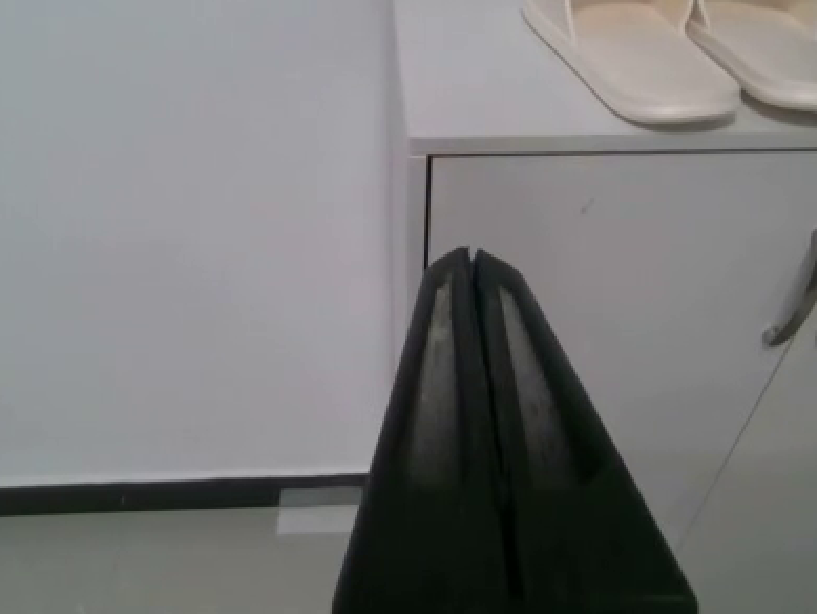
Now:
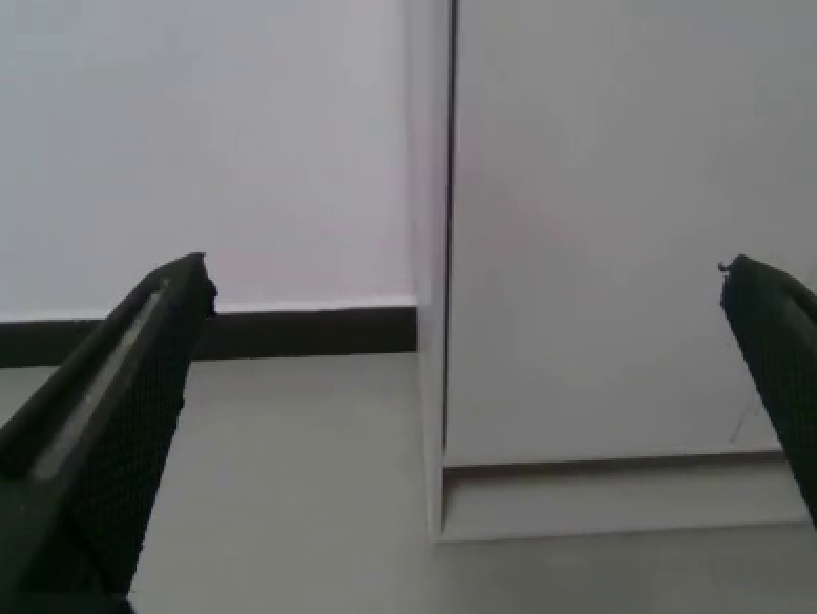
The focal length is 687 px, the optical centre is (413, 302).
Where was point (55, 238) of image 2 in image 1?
[100, 431]
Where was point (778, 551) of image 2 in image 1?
out of view
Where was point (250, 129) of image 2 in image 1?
[263, 367]
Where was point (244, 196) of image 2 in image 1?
[255, 406]
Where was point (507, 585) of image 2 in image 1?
out of view
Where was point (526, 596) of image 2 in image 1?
out of view
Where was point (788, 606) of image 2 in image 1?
out of view
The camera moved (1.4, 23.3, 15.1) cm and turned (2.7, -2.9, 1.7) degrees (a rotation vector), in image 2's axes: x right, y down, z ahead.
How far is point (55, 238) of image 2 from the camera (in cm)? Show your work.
In image 1: (100, 431)
Lens distortion: small
With the camera's turn undone = (100, 431) rotated by (-2.7, 2.9, -1.7) degrees = (142, 470)
Disparity in y = 470 - 238 = 232 px
Pixels from centre = 470 - 302 = 168 px
Depth = (focal length × move down - pixels from centre × move ahead) / disparity = (687 × 23.3 - 168 × 15.1) / 232 = (16007.1 - 2536.8) / 232 = 13470.3 / 232 = 58.1 cm
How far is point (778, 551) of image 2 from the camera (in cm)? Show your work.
In image 1: out of view, so can't triangulate
Estimated depth ≈ 54.1 cm
